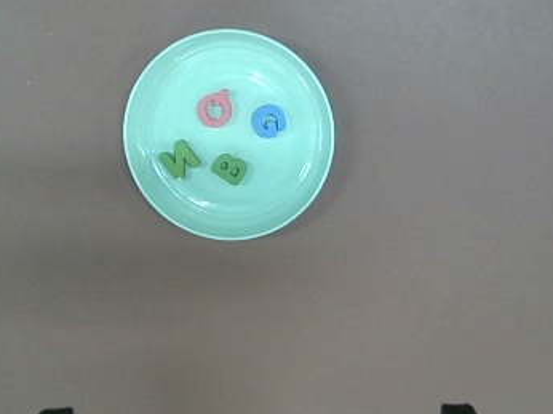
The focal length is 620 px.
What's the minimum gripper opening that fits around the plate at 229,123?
~19.7 cm.

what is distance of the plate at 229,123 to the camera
~59.9 cm.

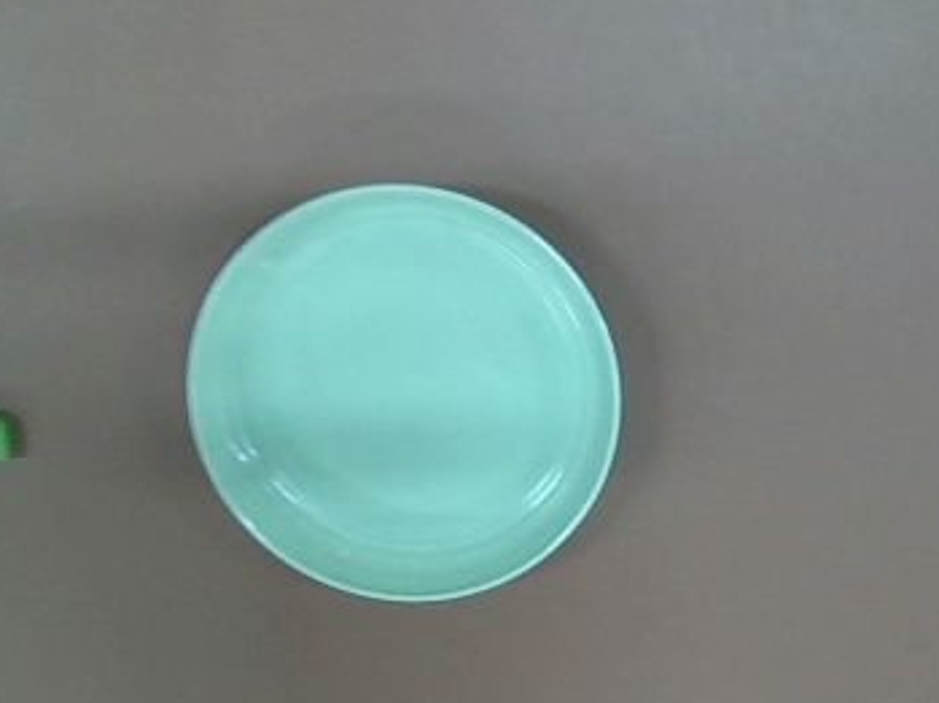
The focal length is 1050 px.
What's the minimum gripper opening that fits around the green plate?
~19.7 cm.

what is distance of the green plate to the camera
~50.0 cm.

